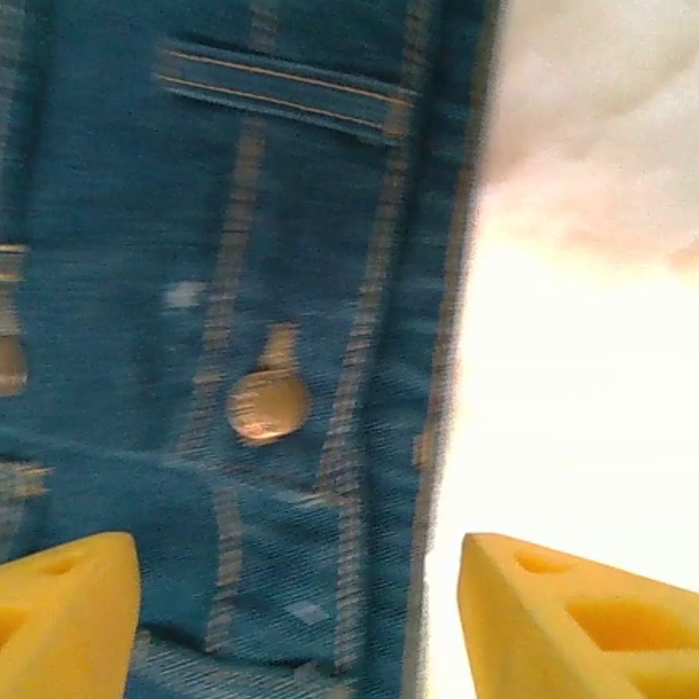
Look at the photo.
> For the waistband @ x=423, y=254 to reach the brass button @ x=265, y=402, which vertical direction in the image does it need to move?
down
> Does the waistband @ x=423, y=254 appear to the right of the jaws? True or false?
true
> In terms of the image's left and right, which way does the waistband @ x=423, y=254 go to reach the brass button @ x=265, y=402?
left
